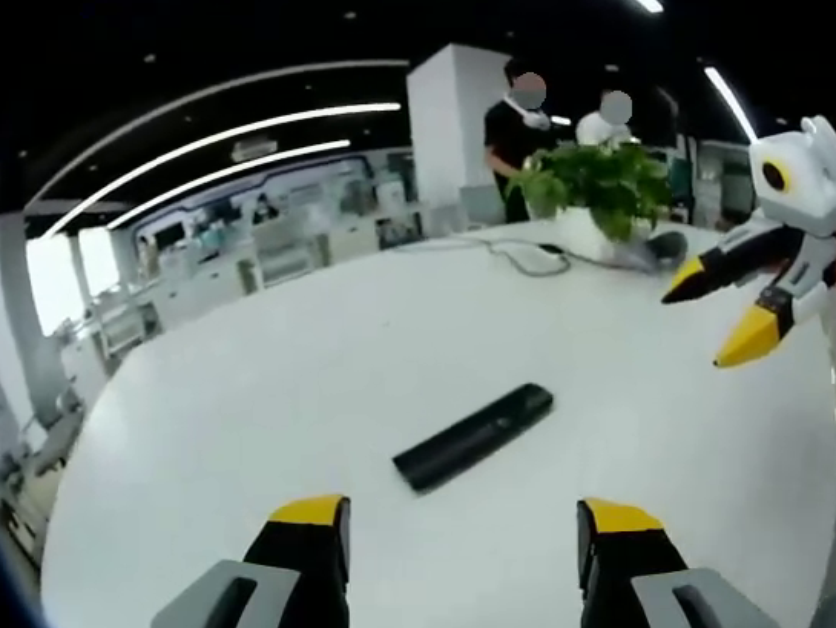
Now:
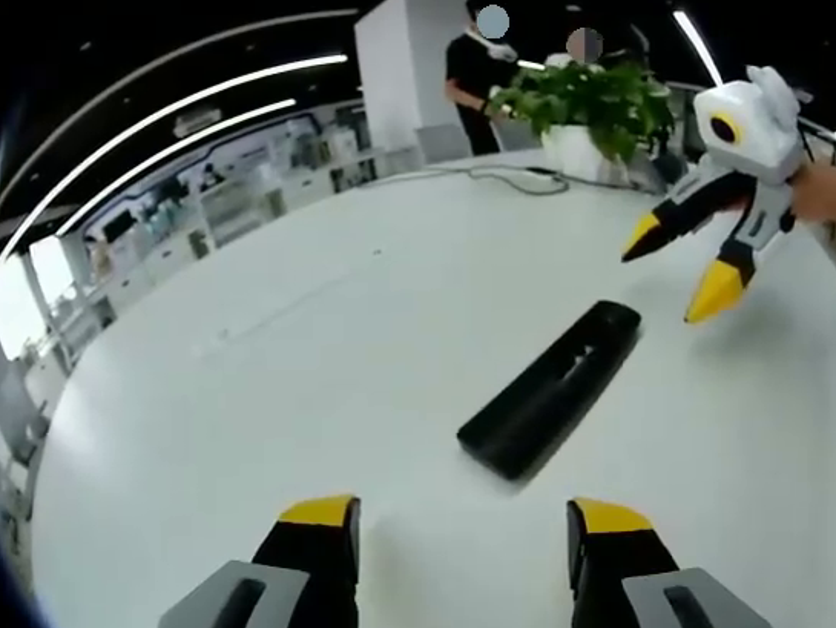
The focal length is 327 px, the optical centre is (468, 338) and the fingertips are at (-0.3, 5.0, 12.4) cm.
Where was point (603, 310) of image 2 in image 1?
[528, 392]
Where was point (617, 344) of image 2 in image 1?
[527, 420]
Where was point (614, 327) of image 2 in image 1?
[528, 409]
